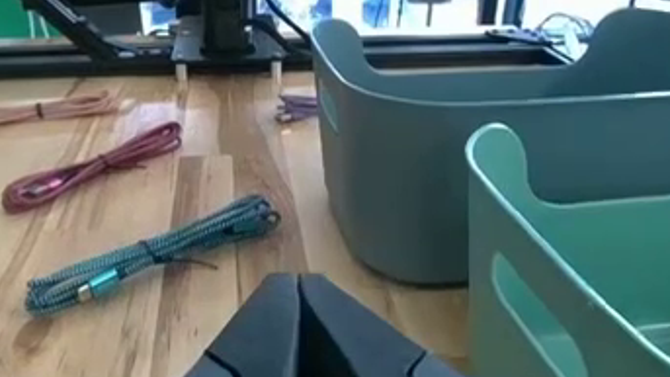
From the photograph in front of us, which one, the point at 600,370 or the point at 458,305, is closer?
the point at 600,370

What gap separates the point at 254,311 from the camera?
0.087 m

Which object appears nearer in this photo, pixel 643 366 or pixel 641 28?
pixel 643 366

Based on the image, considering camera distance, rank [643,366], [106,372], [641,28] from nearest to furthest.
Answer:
1. [643,366]
2. [106,372]
3. [641,28]

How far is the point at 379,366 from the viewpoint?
2.86 inches

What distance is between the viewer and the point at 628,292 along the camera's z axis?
1.097 ft

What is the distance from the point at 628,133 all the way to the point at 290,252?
19.3cm

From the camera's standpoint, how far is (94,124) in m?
0.563

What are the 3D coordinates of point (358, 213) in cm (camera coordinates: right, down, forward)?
(1.2, 1.4, 36.0)

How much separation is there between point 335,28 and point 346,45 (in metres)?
0.017

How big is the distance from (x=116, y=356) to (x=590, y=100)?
25.6 centimetres

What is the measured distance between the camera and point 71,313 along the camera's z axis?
328 mm

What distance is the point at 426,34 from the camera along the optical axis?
2.702ft

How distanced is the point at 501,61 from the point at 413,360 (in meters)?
0.723

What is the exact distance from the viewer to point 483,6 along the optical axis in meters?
2.723

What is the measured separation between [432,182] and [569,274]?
14.3cm

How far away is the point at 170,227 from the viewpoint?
41.2cm

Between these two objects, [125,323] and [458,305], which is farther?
[458,305]

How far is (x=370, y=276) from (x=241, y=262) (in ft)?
0.252

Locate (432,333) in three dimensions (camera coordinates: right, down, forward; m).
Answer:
(0.049, 0.074, 0.336)

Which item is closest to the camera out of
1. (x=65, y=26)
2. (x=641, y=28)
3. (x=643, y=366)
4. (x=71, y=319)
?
(x=643, y=366)

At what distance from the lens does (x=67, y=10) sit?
64.9 cm

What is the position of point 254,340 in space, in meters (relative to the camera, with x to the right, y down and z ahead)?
(-0.010, 0.019, 0.077)
